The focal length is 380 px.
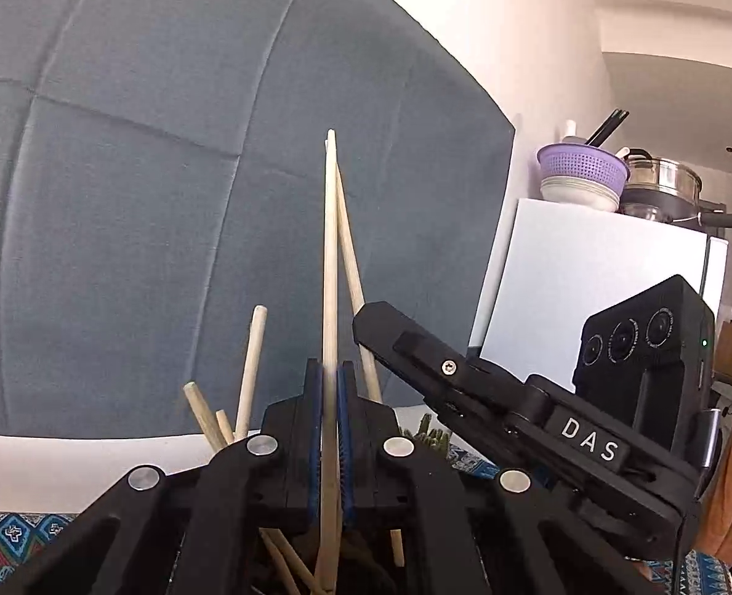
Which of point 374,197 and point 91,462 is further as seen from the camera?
point 374,197

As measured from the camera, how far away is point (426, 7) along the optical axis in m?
0.467

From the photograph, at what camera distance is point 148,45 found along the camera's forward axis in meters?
0.236

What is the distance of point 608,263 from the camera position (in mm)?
681

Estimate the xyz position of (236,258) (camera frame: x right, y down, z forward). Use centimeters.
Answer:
(-12.9, -3.9, 36.4)

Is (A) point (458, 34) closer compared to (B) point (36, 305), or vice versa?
(B) point (36, 305)

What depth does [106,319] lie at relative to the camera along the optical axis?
281 mm

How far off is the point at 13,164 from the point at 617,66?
2.407 m

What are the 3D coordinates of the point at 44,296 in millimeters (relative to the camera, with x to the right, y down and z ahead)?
(-266, 3, 233)

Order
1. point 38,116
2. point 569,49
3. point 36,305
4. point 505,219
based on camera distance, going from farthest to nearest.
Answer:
point 569,49 > point 505,219 > point 36,305 > point 38,116

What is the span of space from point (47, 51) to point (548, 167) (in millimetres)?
917

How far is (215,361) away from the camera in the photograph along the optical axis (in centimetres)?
37.7

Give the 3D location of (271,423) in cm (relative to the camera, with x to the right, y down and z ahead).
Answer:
(-2.3, 3.2, 8.9)

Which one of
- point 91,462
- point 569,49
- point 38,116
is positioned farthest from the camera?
point 569,49

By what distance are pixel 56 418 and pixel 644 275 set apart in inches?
37.53

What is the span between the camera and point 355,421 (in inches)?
3.52

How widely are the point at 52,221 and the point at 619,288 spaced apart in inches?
35.27

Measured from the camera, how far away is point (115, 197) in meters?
0.260

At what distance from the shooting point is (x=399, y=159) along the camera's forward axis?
1.650 feet

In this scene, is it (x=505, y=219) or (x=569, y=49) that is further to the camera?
(x=569, y=49)

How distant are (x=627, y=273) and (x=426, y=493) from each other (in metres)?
0.798

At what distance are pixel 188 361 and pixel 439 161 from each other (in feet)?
1.536

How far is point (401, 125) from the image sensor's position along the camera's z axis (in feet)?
1.608
